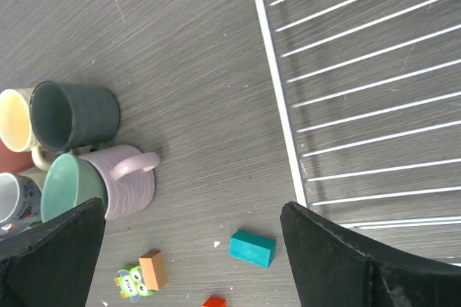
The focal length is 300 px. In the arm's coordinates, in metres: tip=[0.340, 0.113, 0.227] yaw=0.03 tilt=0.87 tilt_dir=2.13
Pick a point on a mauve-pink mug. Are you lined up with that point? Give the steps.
Mauve-pink mug: at (124, 166)
Spot straight below the gripper: (293, 162)
Gap right in the picture: about -0.177 m
Gap up in the picture: about -0.008 m
Picture right, in the arm's axes = (cos(yaw), sin(yaw)) = (cos(0.03), sin(0.03)) = (1.000, 0.030)
Picture up, in the arm's axes = (-sin(yaw), cos(yaw)) = (-0.030, 1.000)
Move = gap right * picture right + gap up * picture up = -0.177 * (1.000, 0.030) + (-0.008) * (-0.030, 1.000) = (-0.177, -0.013) m
Goal = tip + move = (0.340, 0.113) + (-0.177, -0.013) = (0.163, 0.100) m
Length of the move = sqrt((-0.177)^2 + (-0.013)^2) = 0.177 m
Lined up (within 0.02 m)? 0.177 >= 0.02, so no
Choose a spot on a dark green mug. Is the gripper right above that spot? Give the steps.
Dark green mug: at (74, 108)
Spot straight below the gripper: (293, 162)
Gap right in the picture: about -0.243 m
Gap up in the picture: about 0.060 m
Picture right, in the arm's axes = (cos(yaw), sin(yaw)) = (cos(0.03), sin(0.03)) = (1.000, 0.030)
Picture up, in the arm's axes = (-sin(yaw), cos(yaw)) = (-0.030, 1.000)
Move = gap right * picture right + gap up * picture up = -0.243 * (1.000, 0.030) + 0.060 * (-0.030, 1.000) = (-0.245, 0.053) m
Goal = tip + move = (0.340, 0.113) + (-0.245, 0.053) = (0.095, 0.166) m
Length of the move = sqrt((-0.245)^2 + 0.053^2) = 0.251 m
Lined up (within 0.02 m)? 0.251 >= 0.02, so no
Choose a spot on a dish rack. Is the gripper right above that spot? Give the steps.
Dish rack: at (386, 96)
Spot straight below the gripper: (293, 162)
Gap right in the picture: about 0.082 m
Gap up in the picture: about 0.069 m
Picture right, in the arm's axes = (cos(yaw), sin(yaw)) = (cos(0.03), sin(0.03)) = (1.000, 0.030)
Picture up, in the arm's axes = (-sin(yaw), cos(yaw)) = (-0.030, 1.000)
Move = gap right * picture right + gap up * picture up = 0.082 * (1.000, 0.030) + 0.069 * (-0.030, 1.000) = (0.080, 0.071) m
Goal = tip + move = (0.340, 0.113) + (0.080, 0.071) = (0.420, 0.184) m
Length of the move = sqrt(0.080^2 + 0.071^2) = 0.107 m
Lined up (within 0.02 m)? 0.107 >= 0.02, so no
